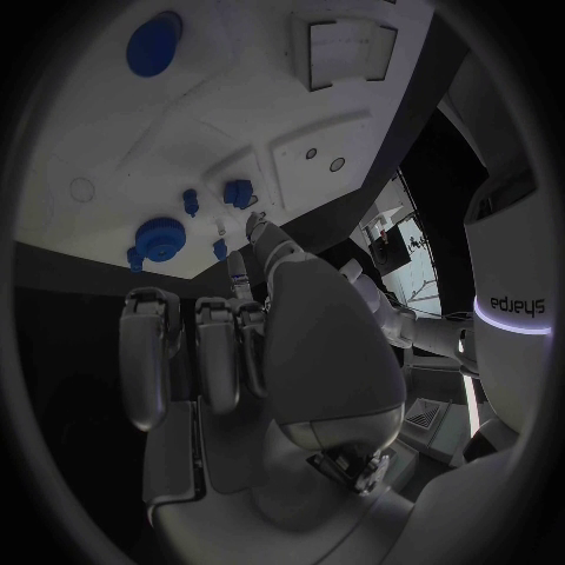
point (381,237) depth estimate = 1.43 m
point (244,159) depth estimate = 0.13 m
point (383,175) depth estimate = 0.26 m
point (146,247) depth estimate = 0.14 m
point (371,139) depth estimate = 0.15 m
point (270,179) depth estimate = 0.17 m
